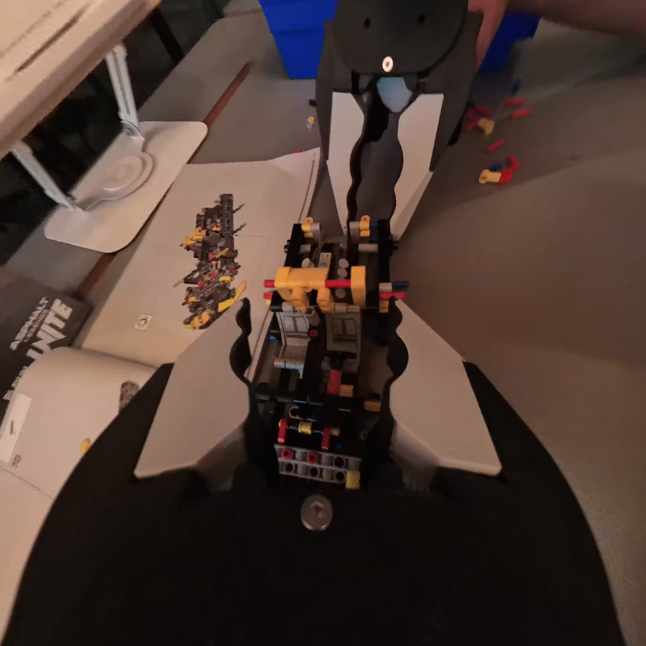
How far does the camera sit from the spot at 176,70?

Maybe 47.3cm.

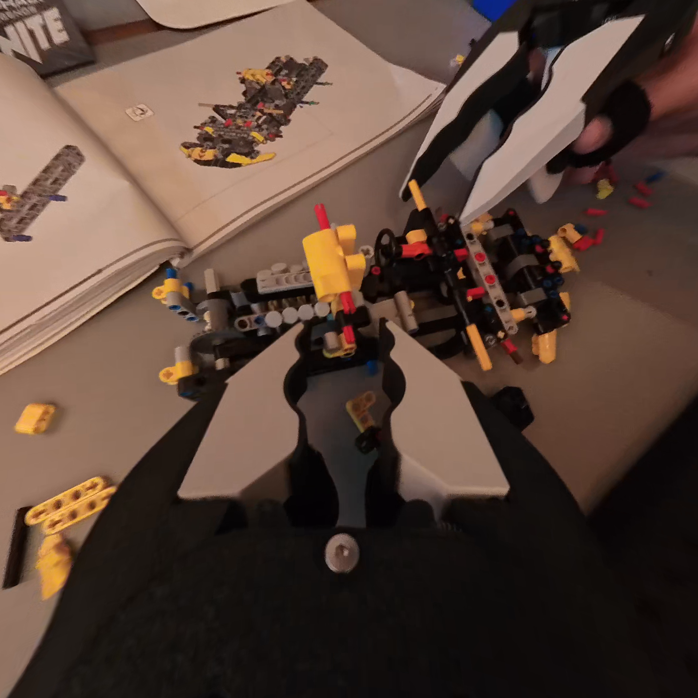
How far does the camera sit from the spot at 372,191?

Maybe 22.6cm.

